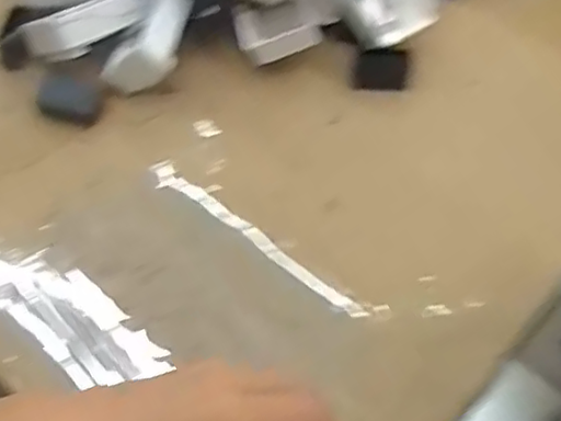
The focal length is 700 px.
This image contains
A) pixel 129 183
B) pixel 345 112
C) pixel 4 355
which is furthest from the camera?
pixel 345 112

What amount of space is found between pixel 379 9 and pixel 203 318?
303 mm

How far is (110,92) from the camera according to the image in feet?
1.810

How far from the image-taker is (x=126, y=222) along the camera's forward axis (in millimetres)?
488

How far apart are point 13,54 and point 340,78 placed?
10.39 inches

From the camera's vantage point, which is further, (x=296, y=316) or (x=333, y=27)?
(x=333, y=27)

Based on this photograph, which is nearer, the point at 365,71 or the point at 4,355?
the point at 4,355

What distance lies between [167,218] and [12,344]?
0.423 ft

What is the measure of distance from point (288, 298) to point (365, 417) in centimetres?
8.8

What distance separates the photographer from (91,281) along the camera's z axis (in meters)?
0.456

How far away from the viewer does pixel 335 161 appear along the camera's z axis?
0.540 m

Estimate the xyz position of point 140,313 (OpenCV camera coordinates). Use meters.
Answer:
(-0.089, 0.066, 0.449)

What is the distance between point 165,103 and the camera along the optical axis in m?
0.554

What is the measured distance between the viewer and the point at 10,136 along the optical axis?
53.1 centimetres

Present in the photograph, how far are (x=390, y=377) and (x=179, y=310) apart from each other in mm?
139

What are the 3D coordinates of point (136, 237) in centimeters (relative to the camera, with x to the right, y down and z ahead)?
(-9.8, 1.8, 47.9)

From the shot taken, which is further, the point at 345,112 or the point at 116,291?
the point at 345,112

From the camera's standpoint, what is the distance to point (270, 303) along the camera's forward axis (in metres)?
0.456

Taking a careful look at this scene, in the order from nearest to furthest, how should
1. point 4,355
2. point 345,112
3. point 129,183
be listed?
point 4,355
point 129,183
point 345,112

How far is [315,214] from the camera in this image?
517 millimetres

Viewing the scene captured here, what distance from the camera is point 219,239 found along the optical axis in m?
0.476

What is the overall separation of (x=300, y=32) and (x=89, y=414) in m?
0.356

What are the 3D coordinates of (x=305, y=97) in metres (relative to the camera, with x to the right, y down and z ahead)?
(0.020, -0.091, 0.567)
